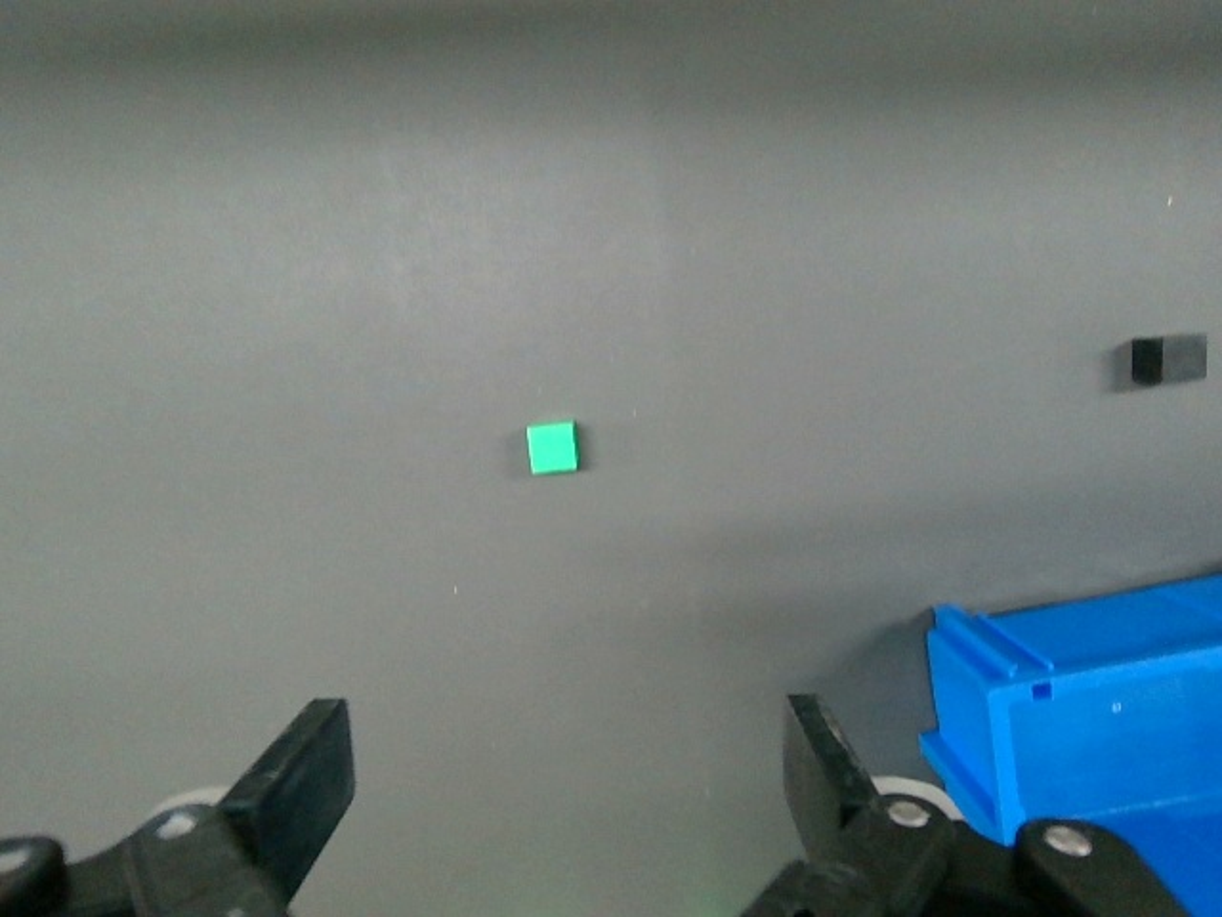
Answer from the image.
Q1. Give me the width of the green cube at (550, 449), please. Use cm.
A1. 4.2

Q2. Measure how far the green cube at (550, 449) and the black cube at (1165, 362) are from each other. Use cm.
A2. 49.9

